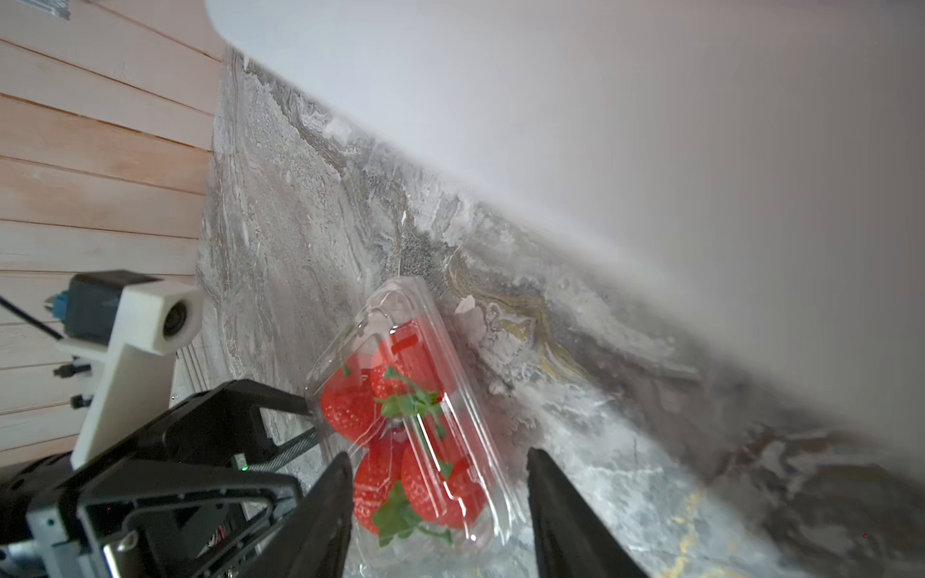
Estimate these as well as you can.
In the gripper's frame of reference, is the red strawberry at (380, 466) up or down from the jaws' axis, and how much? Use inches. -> Go 1.6 in down.
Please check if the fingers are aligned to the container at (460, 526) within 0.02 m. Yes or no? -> No
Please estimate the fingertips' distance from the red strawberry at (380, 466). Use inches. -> It measures 2.3 in.
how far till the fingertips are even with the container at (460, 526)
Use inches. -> Approximately 0.6 in.
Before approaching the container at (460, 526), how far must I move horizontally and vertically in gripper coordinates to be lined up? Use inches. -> It's 0.3 in right and 2.2 in down.
